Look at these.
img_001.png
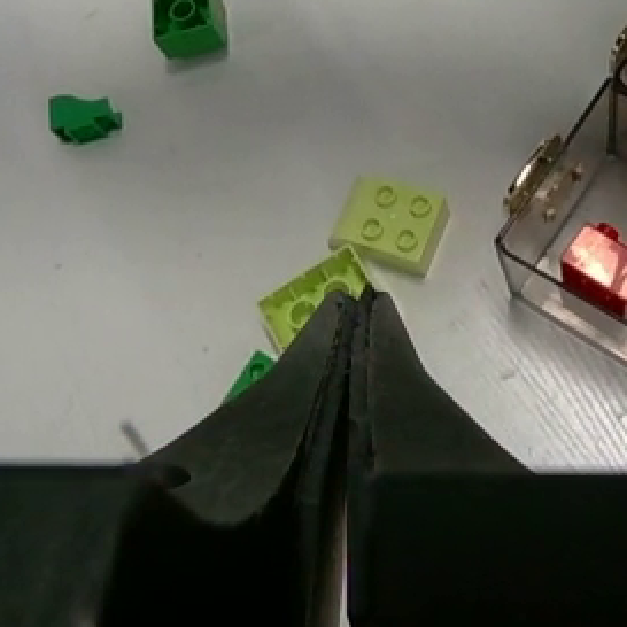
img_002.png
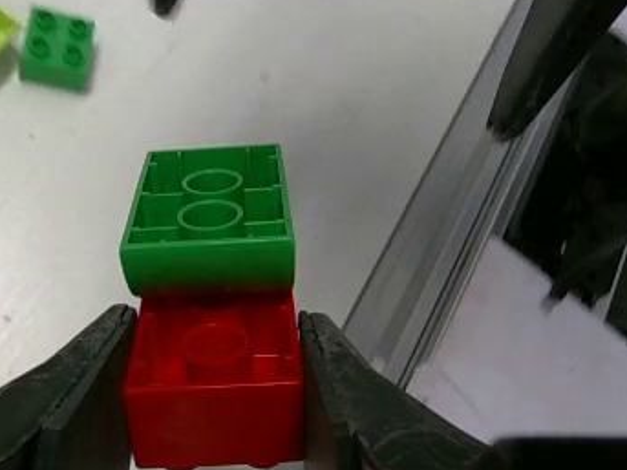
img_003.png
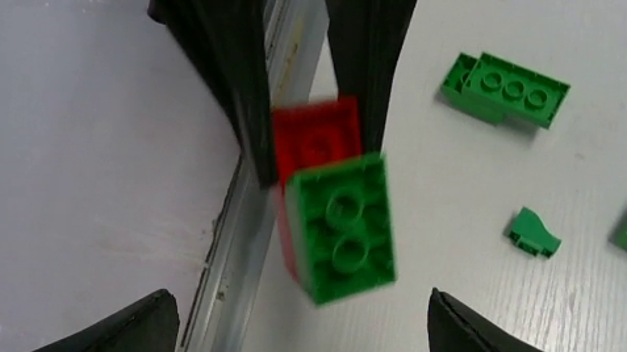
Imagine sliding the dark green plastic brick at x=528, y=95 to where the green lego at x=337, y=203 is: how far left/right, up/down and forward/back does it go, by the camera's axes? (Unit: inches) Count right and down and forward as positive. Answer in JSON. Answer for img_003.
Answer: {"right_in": -5.2, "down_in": 3.4, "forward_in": -6.8}
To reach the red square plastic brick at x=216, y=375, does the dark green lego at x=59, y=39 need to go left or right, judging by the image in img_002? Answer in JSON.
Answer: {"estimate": "right"}
